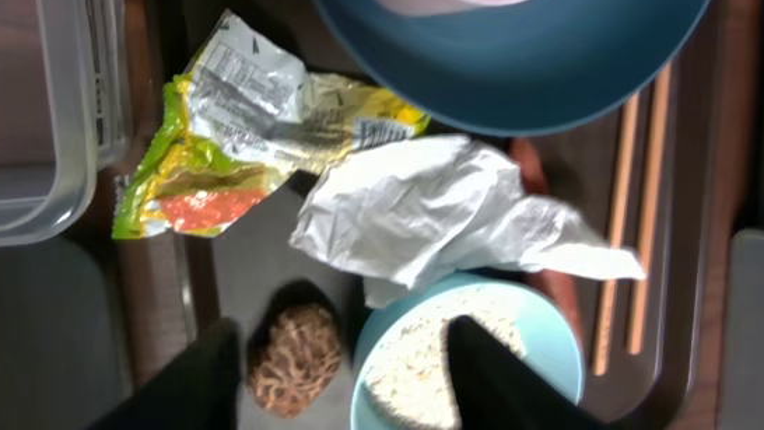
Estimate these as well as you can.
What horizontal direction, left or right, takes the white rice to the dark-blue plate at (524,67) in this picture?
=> right
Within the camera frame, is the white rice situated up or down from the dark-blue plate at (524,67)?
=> down
